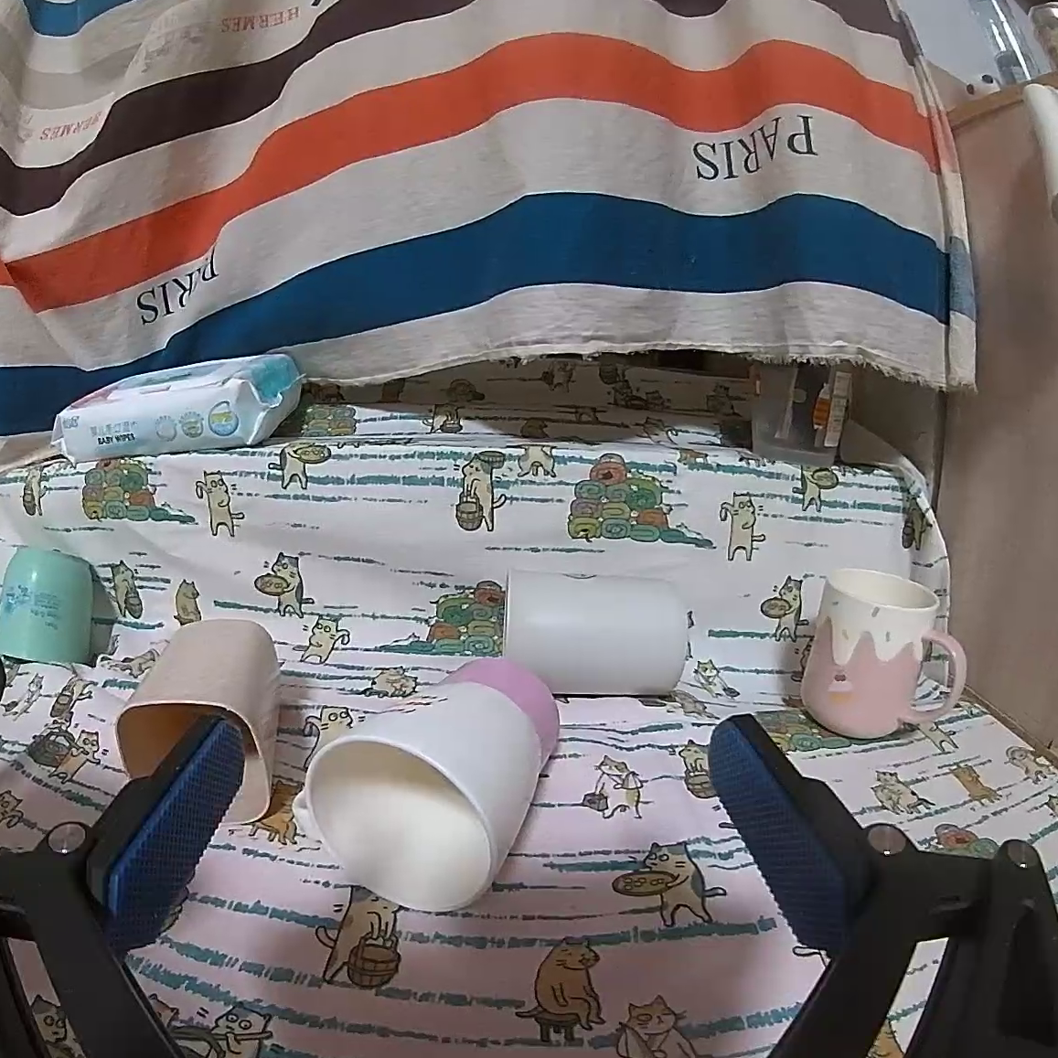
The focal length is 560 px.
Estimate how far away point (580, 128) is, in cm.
29.5
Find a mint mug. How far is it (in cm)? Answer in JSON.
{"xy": [43, 609], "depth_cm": 34.3}
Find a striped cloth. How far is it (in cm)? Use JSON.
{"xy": [373, 159], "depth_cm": 35.4}
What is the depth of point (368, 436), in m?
0.45
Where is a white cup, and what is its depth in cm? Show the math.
Pixel: (606, 634)
Opposite edges: (592, 694), (599, 576)
Apparent size = sqrt((599 - 592)**2 + (694 - 576)**2) = 118 px
Real size ~ 7.3 cm
Distance = focal length * real size / apparent size = 560 * 7.3 / 118 = 34.6 cm
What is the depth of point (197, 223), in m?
0.42
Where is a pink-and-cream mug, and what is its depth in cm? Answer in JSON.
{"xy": [876, 622], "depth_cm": 26.6}
